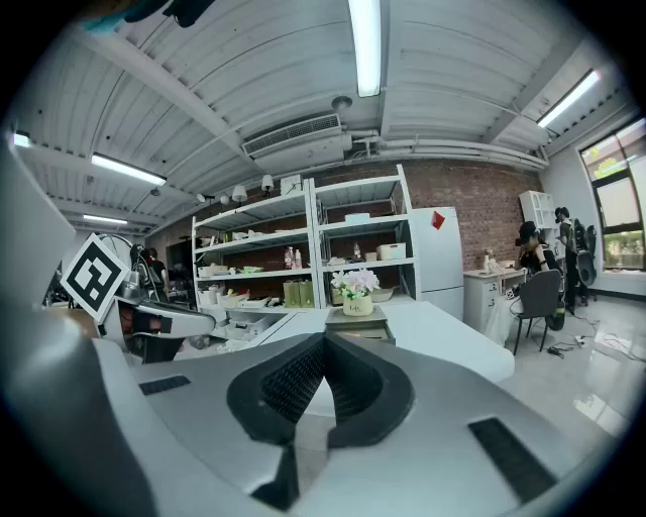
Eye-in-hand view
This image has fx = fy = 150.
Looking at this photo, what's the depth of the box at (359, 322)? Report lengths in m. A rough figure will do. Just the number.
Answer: 0.5
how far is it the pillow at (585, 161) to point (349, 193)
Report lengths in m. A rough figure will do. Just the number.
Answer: No pillow visible.
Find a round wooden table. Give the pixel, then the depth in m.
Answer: Round wooden table not visible.
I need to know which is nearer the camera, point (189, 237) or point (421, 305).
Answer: point (421, 305)
